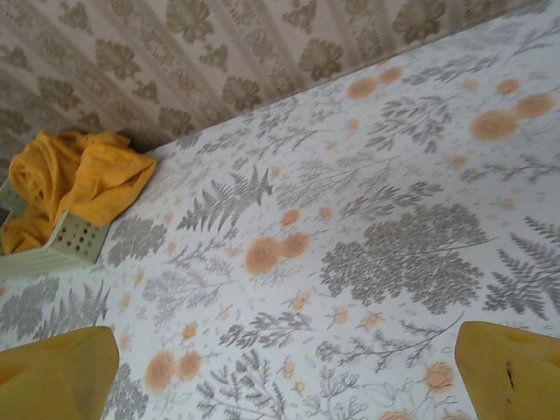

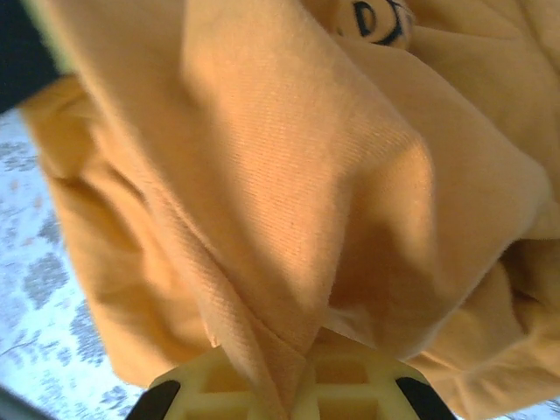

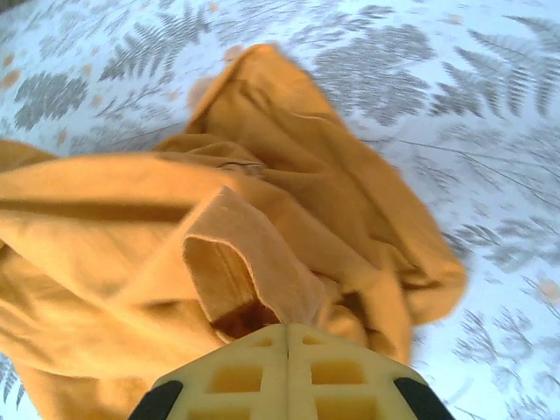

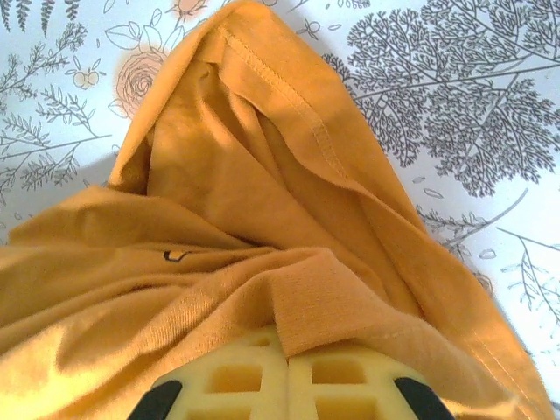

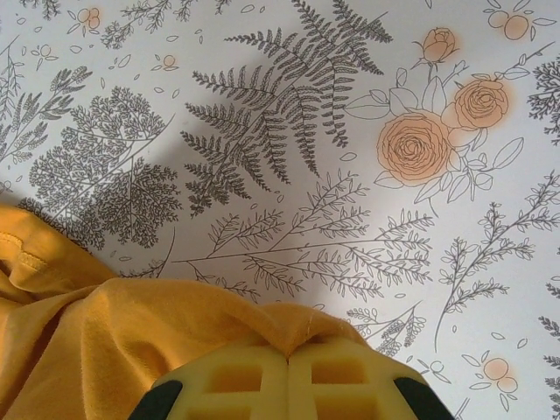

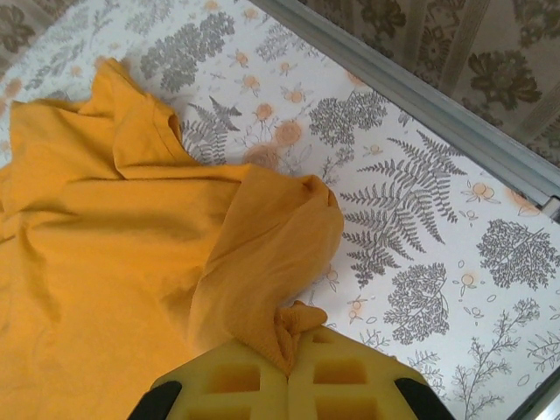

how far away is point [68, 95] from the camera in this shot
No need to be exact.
448 mm
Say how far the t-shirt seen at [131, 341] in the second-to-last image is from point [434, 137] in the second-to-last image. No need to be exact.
176 mm
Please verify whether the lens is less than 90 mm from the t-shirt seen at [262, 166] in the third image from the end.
No
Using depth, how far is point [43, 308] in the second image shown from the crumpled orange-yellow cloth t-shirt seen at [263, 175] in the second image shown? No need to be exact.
374 mm
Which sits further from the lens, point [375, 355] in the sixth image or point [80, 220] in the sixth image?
Point [80, 220] in the sixth image
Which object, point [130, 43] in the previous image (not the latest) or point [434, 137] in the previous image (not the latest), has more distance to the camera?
Point [130, 43] in the previous image (not the latest)
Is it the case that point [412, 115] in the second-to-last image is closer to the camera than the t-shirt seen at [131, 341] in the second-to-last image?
No
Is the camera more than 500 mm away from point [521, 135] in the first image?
No
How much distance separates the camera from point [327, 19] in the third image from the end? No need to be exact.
178 mm
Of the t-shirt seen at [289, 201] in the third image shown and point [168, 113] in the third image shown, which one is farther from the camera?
Point [168, 113] in the third image shown
